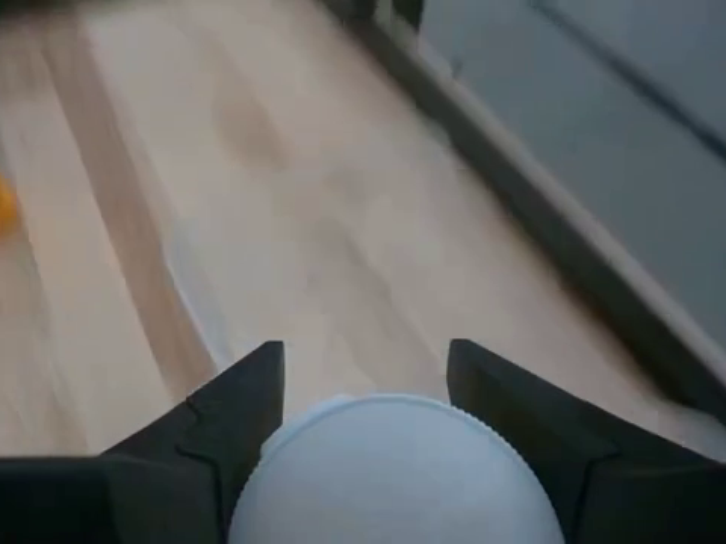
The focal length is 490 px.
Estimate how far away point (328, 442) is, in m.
0.070
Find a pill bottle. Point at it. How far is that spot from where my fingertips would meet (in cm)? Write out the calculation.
Where the fingertips would meet: at (367, 358), depth ≈ 10.9 cm
Pill bottle: at (398, 472), depth ≈ 6.7 cm
Ahead = object depth - fingertip depth = 6.7 - 10.9 = -4.2 cm
Right of the fingertips ≈ 0.0 cm
Down from the fingertips ≈ 0.8 cm
Straight-line distance = √(ahead² + right² + down²) = √((-4.2)² + 0.0² + 0.8²) = 4.3 cm
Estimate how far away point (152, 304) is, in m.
0.277
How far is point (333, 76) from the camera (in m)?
0.371
